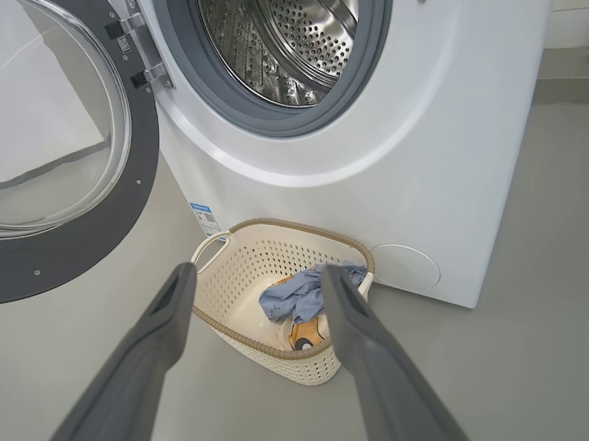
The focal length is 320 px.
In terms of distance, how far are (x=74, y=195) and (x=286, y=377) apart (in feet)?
1.33

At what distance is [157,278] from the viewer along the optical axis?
71.0cm

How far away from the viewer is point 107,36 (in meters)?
0.40

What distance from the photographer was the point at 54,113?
0.40 metres

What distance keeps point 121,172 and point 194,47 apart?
0.22 metres

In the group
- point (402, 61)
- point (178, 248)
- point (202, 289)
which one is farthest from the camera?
point (178, 248)

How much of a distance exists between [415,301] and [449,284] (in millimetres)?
80

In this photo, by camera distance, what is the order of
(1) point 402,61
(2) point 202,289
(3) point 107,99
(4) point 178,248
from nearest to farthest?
(1) point 402,61 → (3) point 107,99 → (2) point 202,289 → (4) point 178,248

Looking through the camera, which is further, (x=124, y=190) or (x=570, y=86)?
(x=570, y=86)

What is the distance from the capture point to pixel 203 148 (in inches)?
21.45

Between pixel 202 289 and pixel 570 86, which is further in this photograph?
pixel 570 86

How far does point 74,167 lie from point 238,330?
0.38m

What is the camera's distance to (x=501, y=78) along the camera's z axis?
0.954ft

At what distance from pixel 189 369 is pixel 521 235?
621 millimetres

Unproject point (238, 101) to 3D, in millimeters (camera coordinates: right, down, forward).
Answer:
(-87, -183, 484)

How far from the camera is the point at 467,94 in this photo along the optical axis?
0.31 meters

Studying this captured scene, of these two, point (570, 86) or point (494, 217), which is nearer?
point (494, 217)

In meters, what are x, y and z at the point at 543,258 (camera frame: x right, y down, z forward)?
(0.399, 0.061, 0.566)

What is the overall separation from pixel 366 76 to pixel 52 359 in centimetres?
75.2

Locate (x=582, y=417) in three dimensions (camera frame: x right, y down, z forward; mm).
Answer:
(327, 225, 392)

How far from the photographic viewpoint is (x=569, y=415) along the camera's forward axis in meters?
0.40

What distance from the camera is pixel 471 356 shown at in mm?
467

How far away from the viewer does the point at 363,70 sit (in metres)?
0.36
